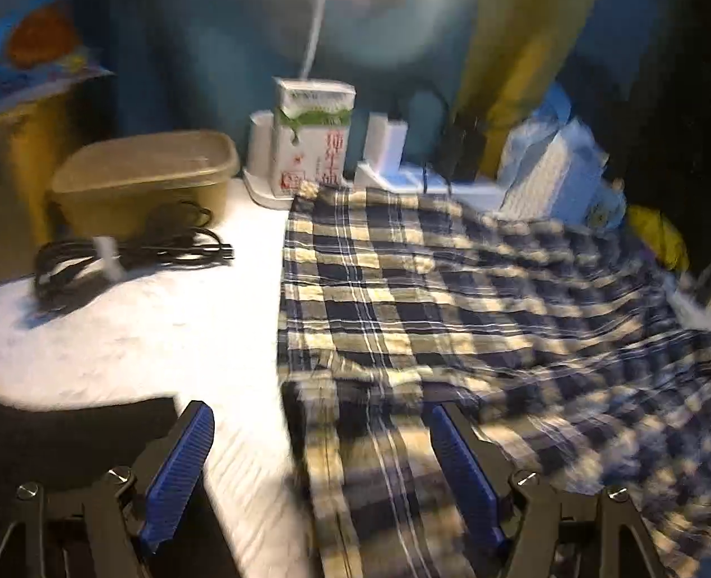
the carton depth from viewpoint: 27.5 cm.
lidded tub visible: True.
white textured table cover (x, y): (129, 339)
